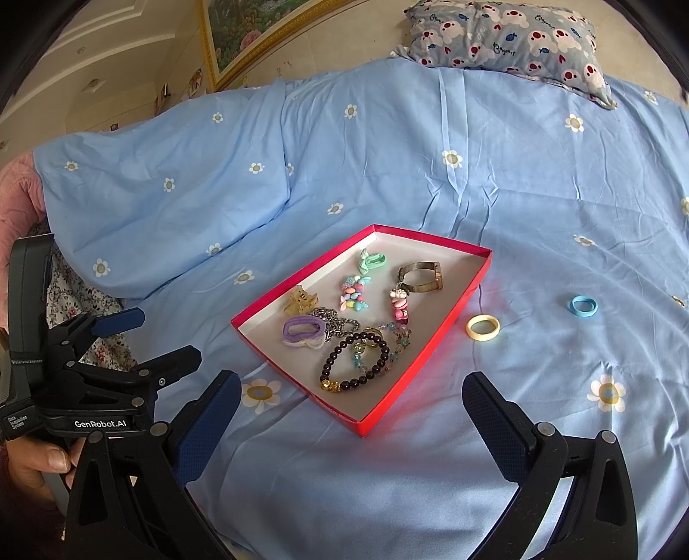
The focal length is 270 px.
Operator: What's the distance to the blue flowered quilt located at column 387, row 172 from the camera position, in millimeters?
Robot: 590 millimeters
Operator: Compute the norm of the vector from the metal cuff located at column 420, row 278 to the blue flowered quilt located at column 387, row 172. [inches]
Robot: 14.7 inches
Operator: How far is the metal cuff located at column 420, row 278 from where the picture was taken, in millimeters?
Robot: 340 millimeters
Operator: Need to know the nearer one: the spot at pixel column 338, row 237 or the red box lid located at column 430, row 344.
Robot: The red box lid located at column 430, row 344
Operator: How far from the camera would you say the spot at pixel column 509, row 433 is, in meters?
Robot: 0.064 meters
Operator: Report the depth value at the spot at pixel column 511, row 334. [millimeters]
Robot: 231 millimeters
